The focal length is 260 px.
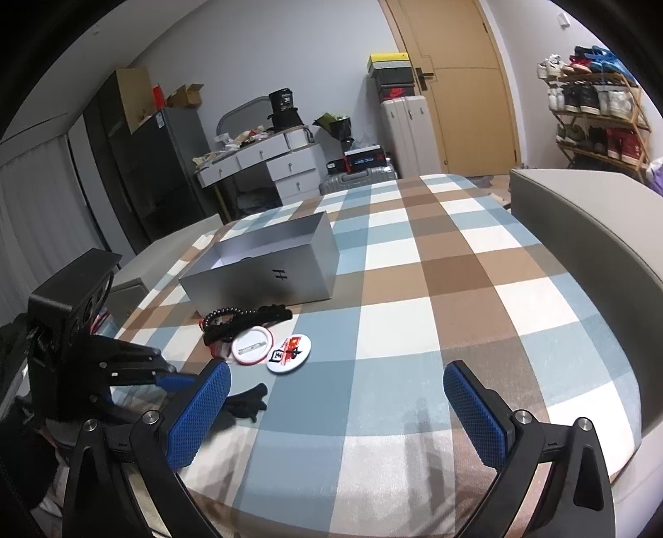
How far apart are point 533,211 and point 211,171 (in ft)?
6.61

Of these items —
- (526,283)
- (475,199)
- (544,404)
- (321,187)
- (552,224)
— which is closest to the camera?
(544,404)

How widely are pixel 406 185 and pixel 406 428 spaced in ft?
1.73

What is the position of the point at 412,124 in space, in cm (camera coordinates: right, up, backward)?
(45.6, 100.7, -129.7)

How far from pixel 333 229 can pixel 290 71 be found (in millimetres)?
2017

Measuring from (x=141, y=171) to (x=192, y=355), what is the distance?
7.953ft

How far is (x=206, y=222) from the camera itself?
0.68m

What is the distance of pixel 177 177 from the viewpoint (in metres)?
1.64

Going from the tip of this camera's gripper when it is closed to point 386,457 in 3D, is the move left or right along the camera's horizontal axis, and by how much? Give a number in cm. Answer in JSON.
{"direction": "right", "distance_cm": 2.6}

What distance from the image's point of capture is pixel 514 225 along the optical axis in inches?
10.87

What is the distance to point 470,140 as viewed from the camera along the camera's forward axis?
167.5 cm

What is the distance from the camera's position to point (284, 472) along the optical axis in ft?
0.40

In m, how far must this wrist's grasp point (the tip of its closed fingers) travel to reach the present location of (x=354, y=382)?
0.05

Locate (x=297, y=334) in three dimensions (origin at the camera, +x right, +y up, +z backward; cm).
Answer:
(-3.7, -4.2, -22.8)

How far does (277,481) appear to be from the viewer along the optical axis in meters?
0.12

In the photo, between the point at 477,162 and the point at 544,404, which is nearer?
the point at 544,404

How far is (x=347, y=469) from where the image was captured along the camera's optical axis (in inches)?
4.62

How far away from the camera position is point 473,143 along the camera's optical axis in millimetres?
1682

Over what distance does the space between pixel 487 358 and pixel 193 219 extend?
2.27 meters

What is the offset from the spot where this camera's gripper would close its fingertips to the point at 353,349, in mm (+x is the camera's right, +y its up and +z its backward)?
(11, -12, -66)

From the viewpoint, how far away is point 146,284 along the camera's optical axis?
18.22 inches

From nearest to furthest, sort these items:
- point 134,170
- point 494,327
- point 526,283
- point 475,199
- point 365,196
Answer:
point 494,327
point 526,283
point 475,199
point 365,196
point 134,170

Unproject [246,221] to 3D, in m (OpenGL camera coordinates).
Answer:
(-0.261, 0.189, -0.674)

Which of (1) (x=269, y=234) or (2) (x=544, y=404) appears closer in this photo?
(2) (x=544, y=404)

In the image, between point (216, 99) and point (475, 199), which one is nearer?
point (475, 199)

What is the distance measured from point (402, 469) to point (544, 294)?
0.18m

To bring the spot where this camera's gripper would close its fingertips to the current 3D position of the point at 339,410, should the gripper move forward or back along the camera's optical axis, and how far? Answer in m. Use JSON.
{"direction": "forward", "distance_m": 0.023}
